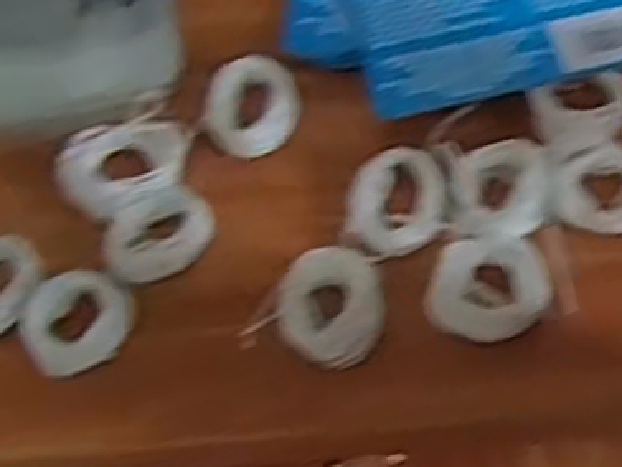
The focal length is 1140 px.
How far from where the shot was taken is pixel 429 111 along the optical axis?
35.0cm

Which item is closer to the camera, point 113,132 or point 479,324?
point 479,324

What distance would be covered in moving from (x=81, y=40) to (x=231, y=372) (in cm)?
13.0

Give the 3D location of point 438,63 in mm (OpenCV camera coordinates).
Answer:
(40, -53, 357)

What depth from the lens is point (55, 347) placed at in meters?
0.339

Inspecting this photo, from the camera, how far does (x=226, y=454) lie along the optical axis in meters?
0.340

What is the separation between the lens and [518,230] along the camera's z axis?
0.327 m

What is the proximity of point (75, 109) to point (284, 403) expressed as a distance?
12.0cm

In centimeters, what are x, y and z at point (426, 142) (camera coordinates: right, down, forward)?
(3.5, -2.7, 34.5)

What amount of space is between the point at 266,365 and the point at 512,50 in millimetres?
124

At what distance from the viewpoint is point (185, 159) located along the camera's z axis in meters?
0.364

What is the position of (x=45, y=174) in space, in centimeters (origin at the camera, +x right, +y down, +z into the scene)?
(-8.2, -1.8, 37.5)

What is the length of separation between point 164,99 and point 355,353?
0.106 metres

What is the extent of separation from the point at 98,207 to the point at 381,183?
8.7 cm

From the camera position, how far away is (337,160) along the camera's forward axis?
0.362m

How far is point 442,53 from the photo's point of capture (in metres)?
0.359

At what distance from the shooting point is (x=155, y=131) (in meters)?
0.370

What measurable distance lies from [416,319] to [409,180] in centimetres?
4.7

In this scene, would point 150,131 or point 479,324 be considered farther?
point 150,131

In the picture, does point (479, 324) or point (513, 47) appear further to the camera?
point (513, 47)

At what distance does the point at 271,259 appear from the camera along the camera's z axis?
347mm
